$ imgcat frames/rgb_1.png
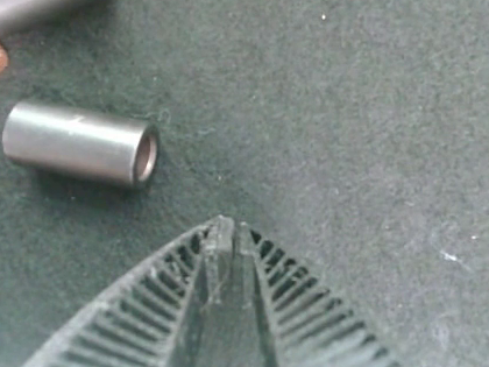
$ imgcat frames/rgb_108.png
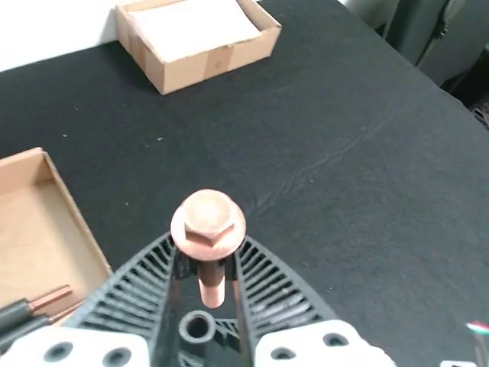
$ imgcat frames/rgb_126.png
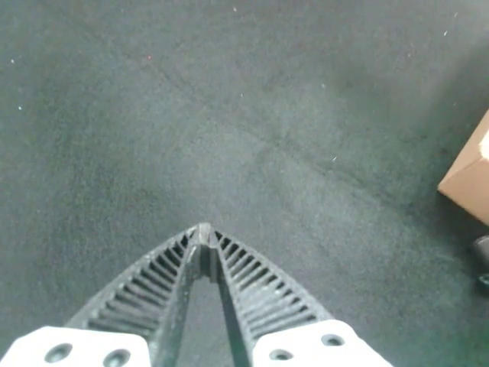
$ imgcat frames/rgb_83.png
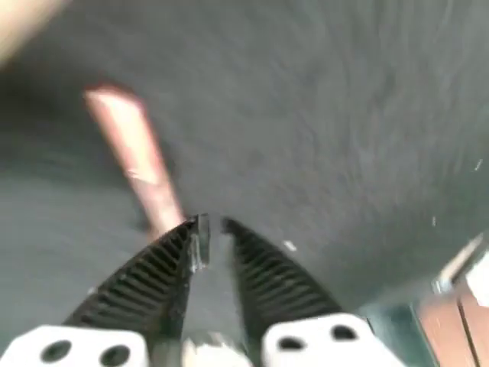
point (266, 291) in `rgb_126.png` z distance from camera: 95 mm
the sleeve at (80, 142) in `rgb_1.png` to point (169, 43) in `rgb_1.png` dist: 39 mm
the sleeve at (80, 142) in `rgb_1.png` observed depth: 136 mm
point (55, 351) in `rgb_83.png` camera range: 73 mm
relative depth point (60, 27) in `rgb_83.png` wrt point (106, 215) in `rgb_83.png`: -59 mm
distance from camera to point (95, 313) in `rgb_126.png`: 84 mm
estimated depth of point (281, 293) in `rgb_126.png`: 94 mm
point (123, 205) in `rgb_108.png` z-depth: 347 mm
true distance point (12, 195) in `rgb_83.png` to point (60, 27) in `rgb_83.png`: 76 mm
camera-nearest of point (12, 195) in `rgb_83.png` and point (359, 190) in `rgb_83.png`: Point (12, 195) in `rgb_83.png`
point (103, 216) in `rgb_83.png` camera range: 153 mm
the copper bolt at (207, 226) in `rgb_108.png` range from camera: 102 mm
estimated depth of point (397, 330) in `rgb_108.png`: 315 mm
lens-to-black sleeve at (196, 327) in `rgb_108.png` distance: 177 mm
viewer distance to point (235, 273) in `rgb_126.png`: 104 mm
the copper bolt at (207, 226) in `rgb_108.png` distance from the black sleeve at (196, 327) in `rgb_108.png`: 98 mm
